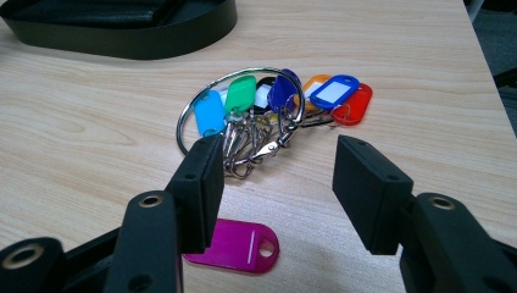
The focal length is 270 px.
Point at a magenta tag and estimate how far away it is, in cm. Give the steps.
Pixel: (238, 247)
Edge pixels: (229, 268), (238, 221)
Apparent span = √((238 − 229)² + (268 − 221)²) = 48 px
Actual span ≈ 2.1 cm
Distance = focal length × actual span / apparent span = 270 × 2.1 / 48 = 11.8 cm
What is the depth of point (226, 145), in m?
0.158
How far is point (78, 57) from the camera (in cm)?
27.1
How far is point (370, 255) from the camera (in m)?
0.119
